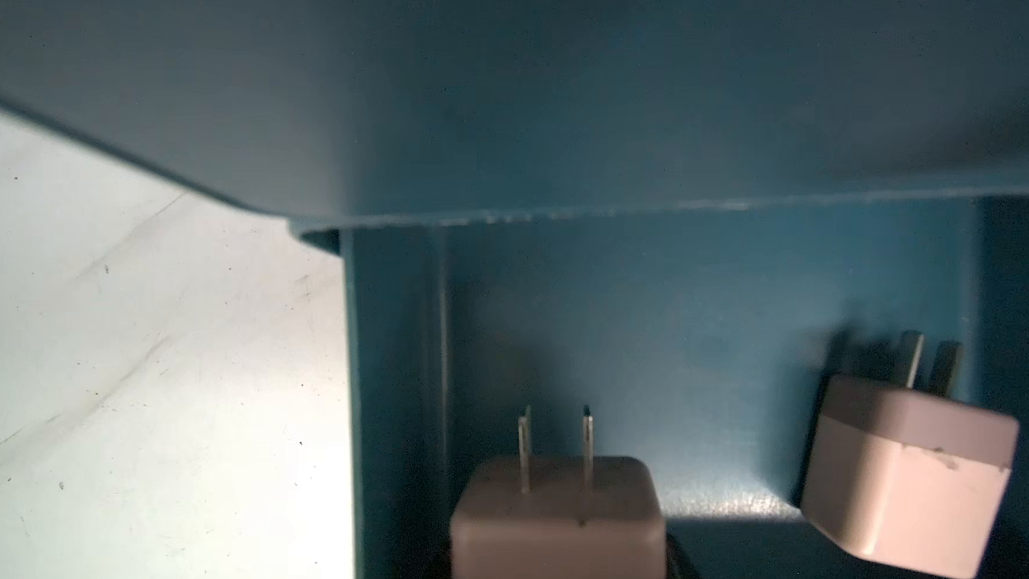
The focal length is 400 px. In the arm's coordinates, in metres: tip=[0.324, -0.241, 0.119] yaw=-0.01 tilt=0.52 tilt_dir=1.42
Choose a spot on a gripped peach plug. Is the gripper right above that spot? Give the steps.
Gripped peach plug: at (558, 522)
Spot straight below the gripper: (549, 549)
Gap right in the image ~ 0.000 m
Gap up in the image ~ 0.016 m
Image right, in the arm's axes = (cos(yaw), sin(yaw)) = (cos(-0.01), sin(-0.01)) = (1.000, -0.010)
Image up, in the arm's axes = (-sin(yaw), cos(yaw)) = (0.010, 1.000)
Move = gap right * image right + gap up * image up = 0.000 * (1.000, -0.010) + 0.016 * (0.010, 1.000) = (0.000, 0.016) m
New position = tip + move = (0.324, -0.241) + (0.000, 0.016) = (0.324, -0.225) m
Distance to move = sqrt(0.000**2 + 0.016**2) = 0.016 m
Lined up (within 0.02 m)? 0.016 < 0.02, so yes
